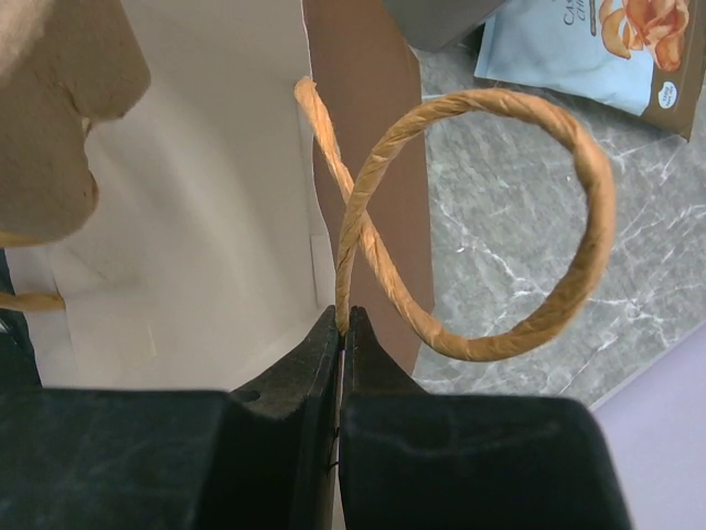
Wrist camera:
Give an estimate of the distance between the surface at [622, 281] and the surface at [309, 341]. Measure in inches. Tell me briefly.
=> A straight line from the surface at [622, 281] to the surface at [309, 341] would be 20.7in long.
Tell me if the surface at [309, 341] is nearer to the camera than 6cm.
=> No.
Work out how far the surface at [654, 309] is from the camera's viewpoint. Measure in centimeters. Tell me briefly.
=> In camera coordinates, the surface at [654, 309] has a depth of 53.9cm.
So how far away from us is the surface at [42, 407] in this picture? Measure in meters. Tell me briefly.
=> Measured from the camera, the surface at [42, 407] is 0.034m away.
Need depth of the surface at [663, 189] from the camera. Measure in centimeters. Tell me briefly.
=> The range from the camera to the surface at [663, 189] is 52.1cm.
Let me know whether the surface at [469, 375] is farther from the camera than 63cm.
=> No.
